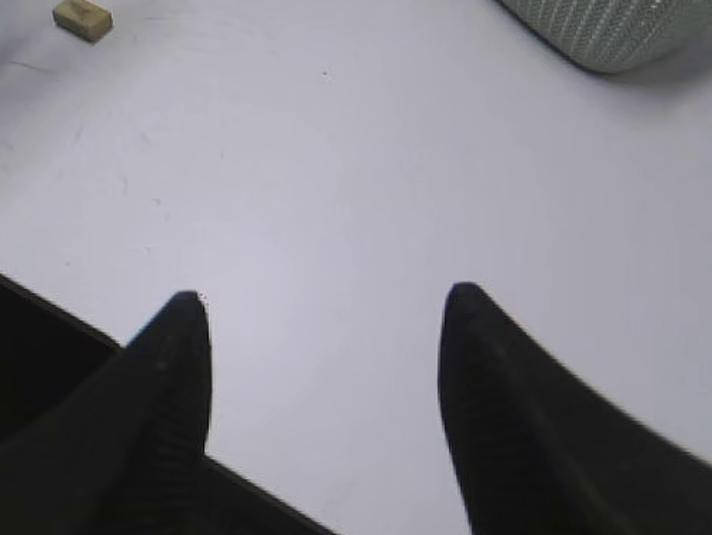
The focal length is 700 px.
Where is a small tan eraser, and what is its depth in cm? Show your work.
Location: (77, 15)
Edges: (59, 6), (108, 31)
Apparent span = √((108 − 59)² + (31 − 6)²) = 55 px
Real span ≈ 3.6 cm
Distance from the camera = focal length × real span ÷ apparent span = 700 × 3.6 ÷ 55 = 45.8 cm
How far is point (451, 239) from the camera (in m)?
0.40
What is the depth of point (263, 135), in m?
0.43
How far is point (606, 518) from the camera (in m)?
0.06
